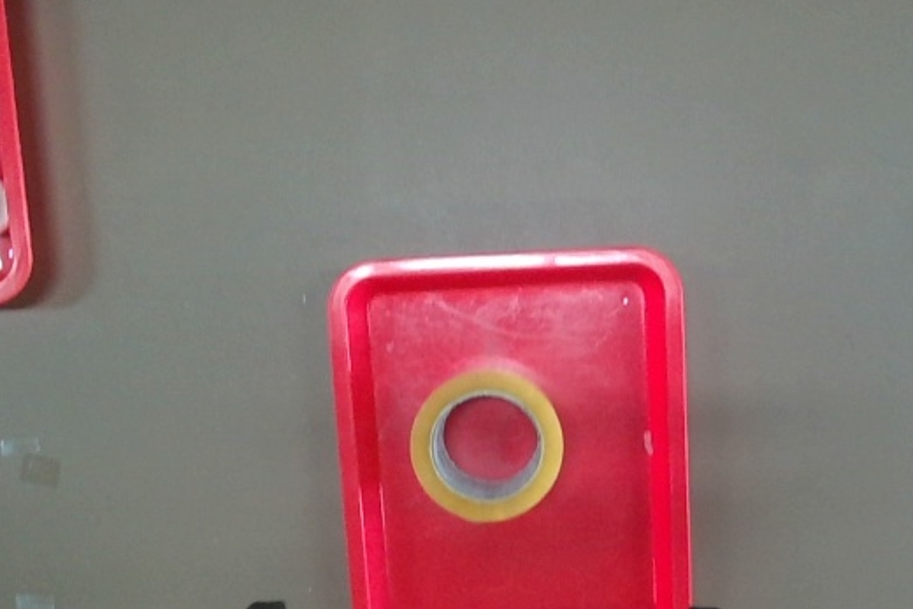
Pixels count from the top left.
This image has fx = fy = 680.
How much is the width of the tape roll in m?
0.11
What depth would a depth sensor at the camera report for the tape roll in m?
0.50
